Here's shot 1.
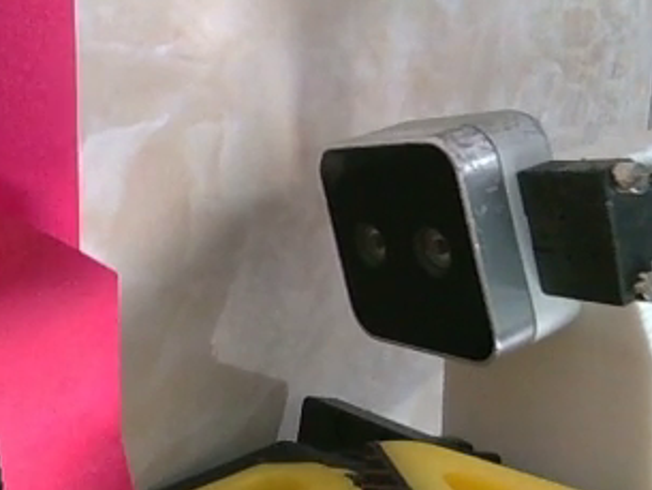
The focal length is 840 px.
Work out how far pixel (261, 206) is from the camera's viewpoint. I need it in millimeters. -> Approximately 176 millimetres.
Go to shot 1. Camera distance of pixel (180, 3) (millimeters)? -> Approximately 141 millimetres.
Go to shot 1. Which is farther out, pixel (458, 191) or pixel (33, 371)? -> Pixel (458, 191).
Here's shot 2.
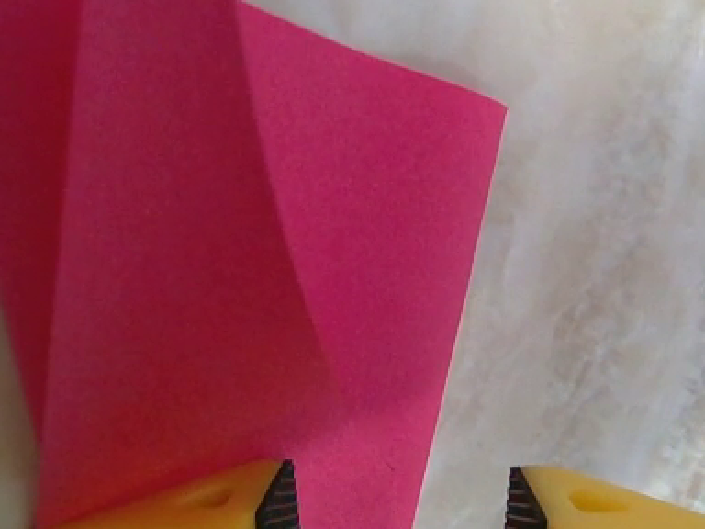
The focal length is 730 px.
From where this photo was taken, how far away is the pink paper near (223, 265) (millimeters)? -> Approximately 81 millimetres.
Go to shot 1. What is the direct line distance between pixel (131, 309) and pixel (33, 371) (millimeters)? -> Approximately 33 millimetres.
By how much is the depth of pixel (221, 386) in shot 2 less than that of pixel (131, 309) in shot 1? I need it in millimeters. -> 60 millimetres.
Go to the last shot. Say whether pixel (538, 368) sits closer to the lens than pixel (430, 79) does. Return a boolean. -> False
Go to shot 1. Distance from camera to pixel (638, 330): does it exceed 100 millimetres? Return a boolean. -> True
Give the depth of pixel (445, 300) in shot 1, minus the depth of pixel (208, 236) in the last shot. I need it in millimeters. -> 81 millimetres.
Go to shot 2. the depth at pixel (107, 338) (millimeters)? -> Approximately 73 millimetres.
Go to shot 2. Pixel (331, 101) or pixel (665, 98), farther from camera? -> Pixel (665, 98).
